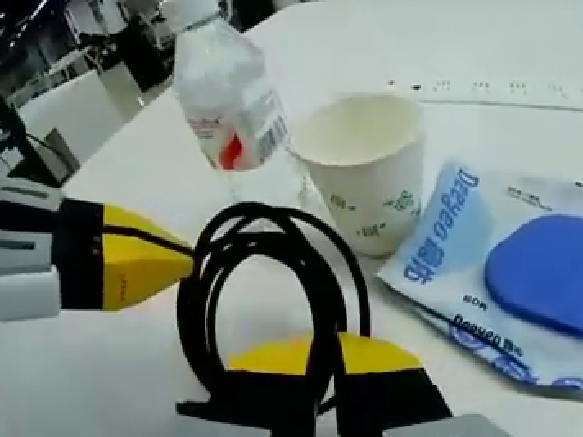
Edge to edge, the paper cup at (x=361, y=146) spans 2.8in.
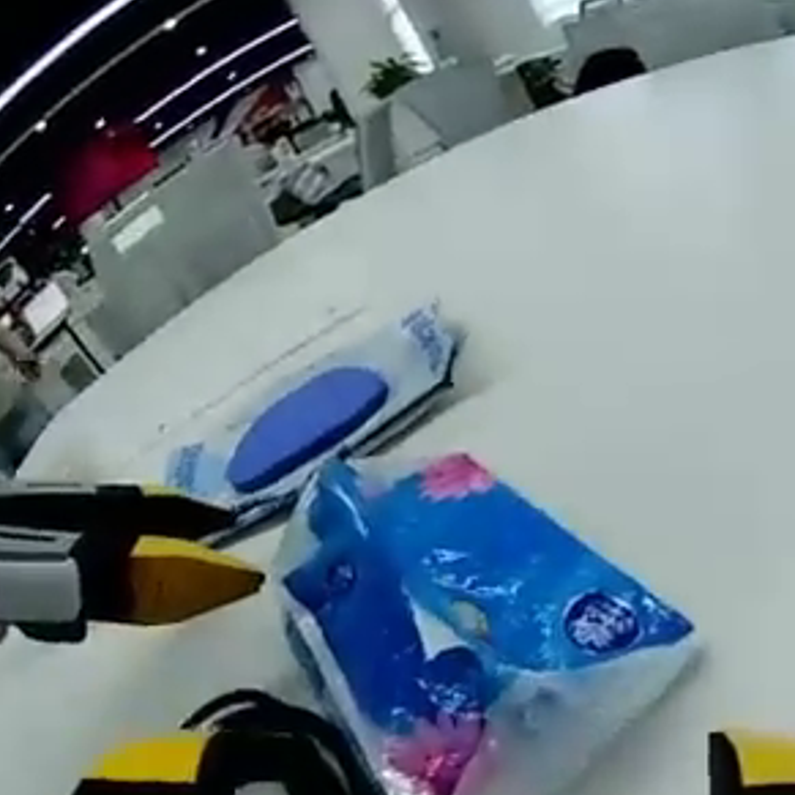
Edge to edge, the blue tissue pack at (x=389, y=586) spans 3.9in.
